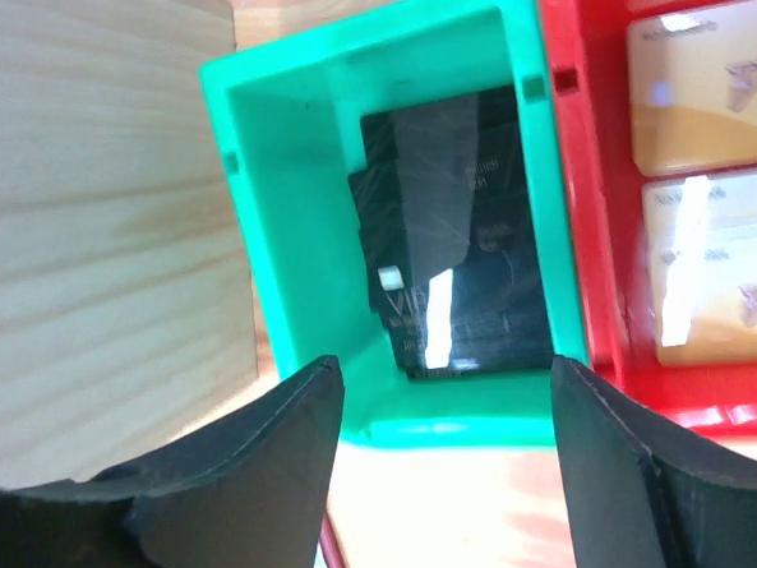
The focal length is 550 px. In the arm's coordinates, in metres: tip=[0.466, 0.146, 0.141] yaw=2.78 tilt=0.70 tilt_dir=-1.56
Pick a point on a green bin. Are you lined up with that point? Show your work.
Green bin: pixel (418, 38)
Spot straight below the gripper: (508, 285)
Error right in the image ≈ -0.016 m
Error up in the image ≈ 0.094 m
Image right, in the arm's axes = (cos(yaw), sin(yaw)) = (cos(2.78), sin(2.78)) = (-0.935, 0.354)
Image up, in the arm's axes = (-sin(yaw), cos(yaw)) = (-0.354, -0.935)
Move = error right · image right + error up · image up = -0.016 · (-0.935, 0.354) + 0.094 · (-0.354, -0.935) = (-0.018, -0.094) m
Goal = tip + move = (0.466, 0.146) + (-0.018, -0.094) = (0.448, 0.052) m
Length of the move = √((-0.018)² + (-0.094)²) = 0.096 m
Lined up (within 0.02 m)? 0.096 ≥ 0.02, so no
